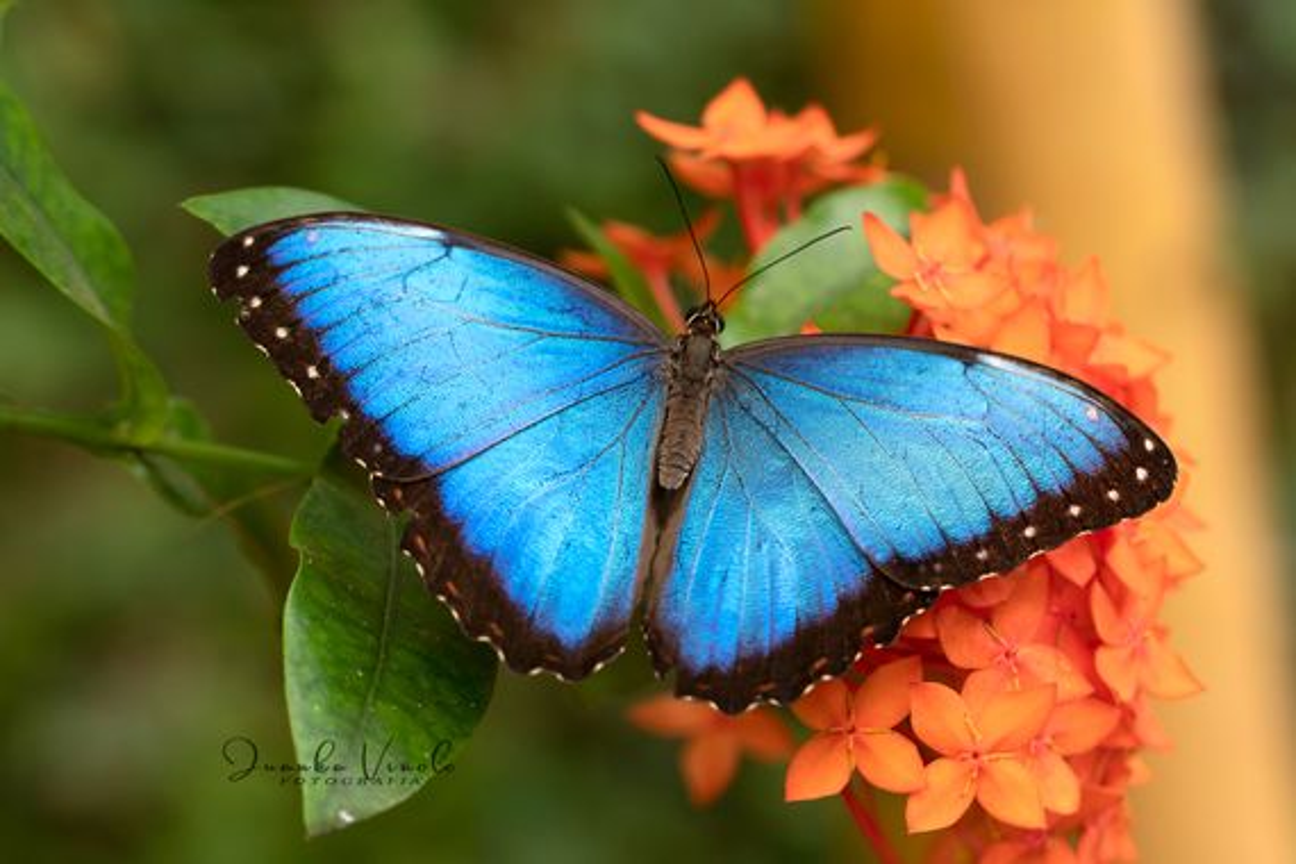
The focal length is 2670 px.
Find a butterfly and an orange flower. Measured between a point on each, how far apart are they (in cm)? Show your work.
Butterfly: pixel (669, 453), depth: about 30.6 cm
Orange flower: pixel (760, 155), depth: about 33.2 cm
Difference across the image: about 3.9 cm
Depth difference = 33.2 - 30.6 = 2.6 cm
Distance = sqrt(difference across the image^2 + depth difference^2) = sqrt(3.9^2 + 2.6^2) = 4.7 cm
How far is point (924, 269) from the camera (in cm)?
30.6
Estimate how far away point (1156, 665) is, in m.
0.30
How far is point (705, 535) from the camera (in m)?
0.30
